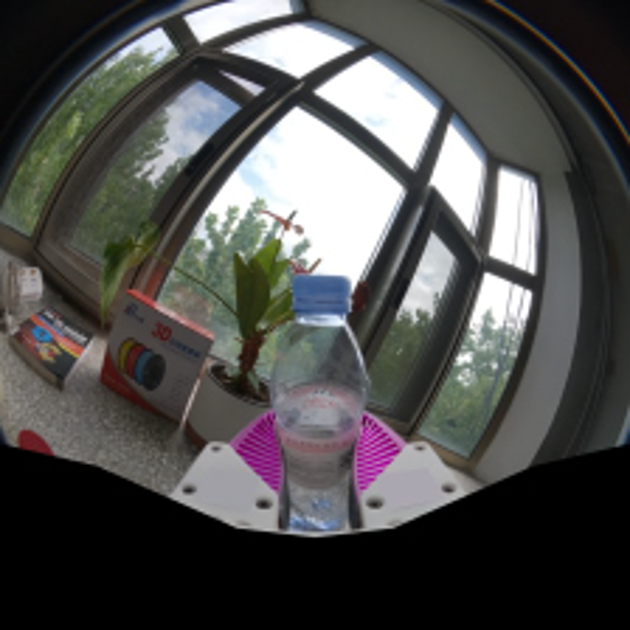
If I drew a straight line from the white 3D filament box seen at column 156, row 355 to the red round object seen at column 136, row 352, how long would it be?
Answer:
45 millimetres
